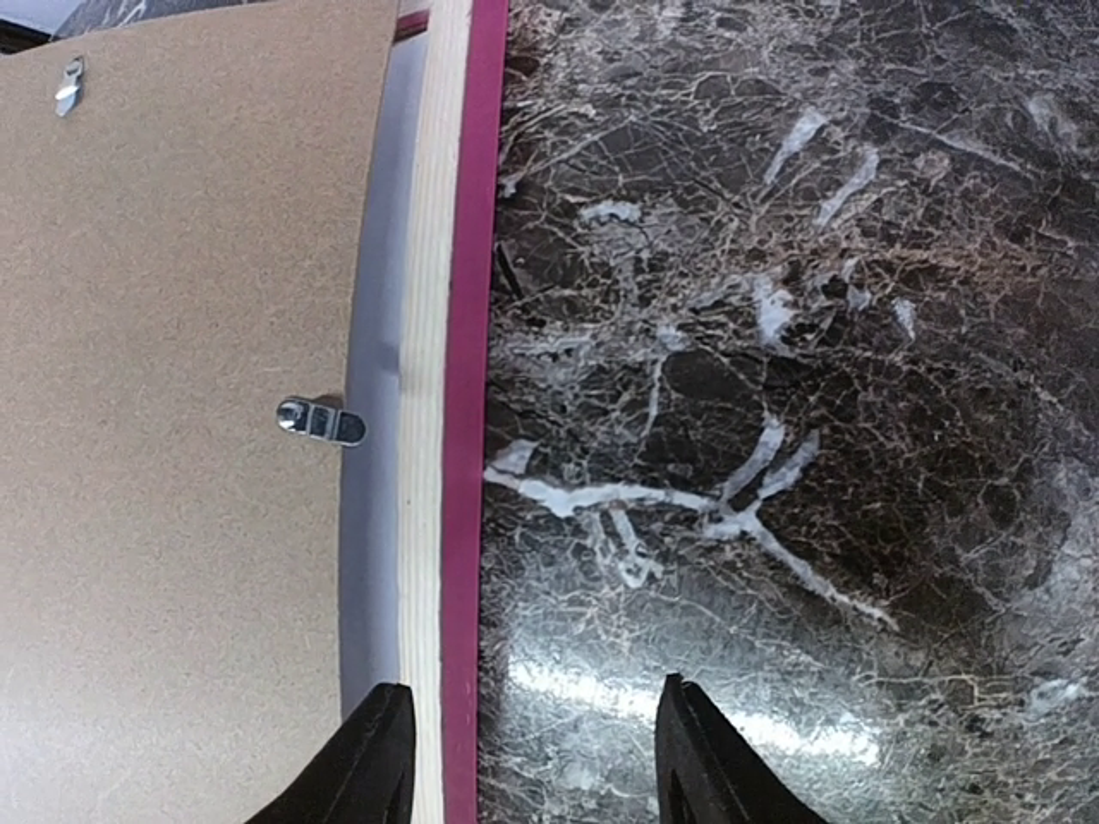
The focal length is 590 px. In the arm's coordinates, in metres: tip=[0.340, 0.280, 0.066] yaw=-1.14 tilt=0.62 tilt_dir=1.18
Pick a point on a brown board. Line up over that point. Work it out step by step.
Brown board: at (181, 218)
Spot straight below the gripper: (629, 616)
Error right in the picture ≈ -0.103 m
Error up in the picture ≈ 0.104 m
Picture right, in the arm's axes = (cos(yaw), sin(yaw)) = (cos(-1.14), sin(-1.14)) = (0.418, -0.909)
Picture up, in the arm's axes = (-sin(yaw), cos(yaw)) = (0.909, 0.418)
Move = error right × picture right + error up × picture up = -0.103 × (0.418, -0.909) + 0.104 × (0.909, 0.418) = (0.051, 0.137) m
New position = tip + move = (0.340, 0.280) + (0.051, 0.137) = (0.391, 0.417) m
Distance to move = √(0.051² + 0.137²) = 0.146 m
Already lined up (within 0.02 m)? 0.146 ≥ 0.02, so no
